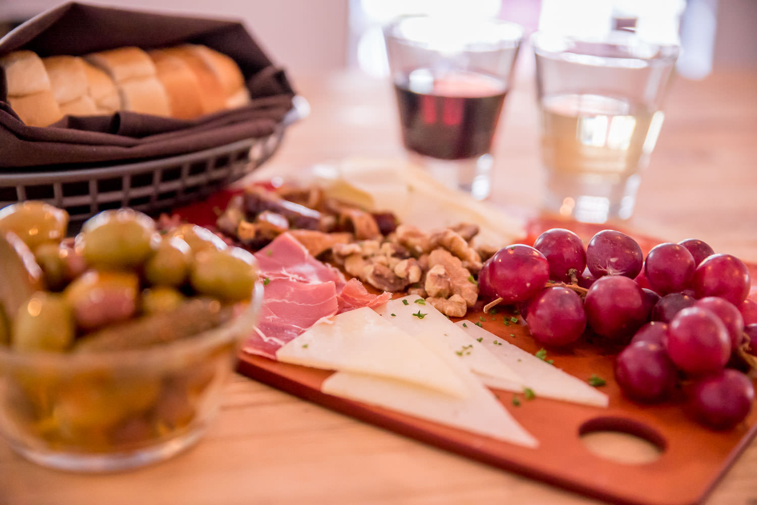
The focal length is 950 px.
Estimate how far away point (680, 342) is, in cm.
32.4
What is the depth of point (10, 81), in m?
0.400
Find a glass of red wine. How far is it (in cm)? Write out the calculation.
Position in the image: (452, 92)
Edges: (447, 18), (458, 187)
Span in pixels = √((458 - 447)² + (187 - 18)²) = 169 px
Physical span ≈ 9.4 cm
Distance = focal length · physical span / span in pixels = 950 · 9.4 / 169 = 52.8 cm
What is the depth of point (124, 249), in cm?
30.1
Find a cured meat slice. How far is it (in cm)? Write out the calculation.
Position in the image: (290, 314)
Edges: (243, 350), (332, 281)
Span in pixels = √((332 - 243)² + (350 - 281)²) = 113 px
Physical span ≈ 4.5 cm
Distance = focal length · physical span / span in pixels = 950 · 4.5 / 113 = 37.8 cm
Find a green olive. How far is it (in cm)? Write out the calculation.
Position in the image: (117, 239)
Edges: (77, 243), (154, 232)
Span in pixels = √((154 - 77)² + (243 - 232)²) = 78 px
Physical span ≈ 2.5 cm
Distance = focal length · physical span / span in pixels = 950 · 2.5 / 78 = 30.4 cm
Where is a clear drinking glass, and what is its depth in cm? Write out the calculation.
Position in the image: (598, 119)
Edges: (587, 220), (610, 33)
Span in pixels = √((610 - 587)² + (220 - 33)²) = 188 px
Physical span ≈ 10.2 cm
Distance = focal length · physical span / span in pixels = 950 · 10.2 / 188 = 51.5 cm
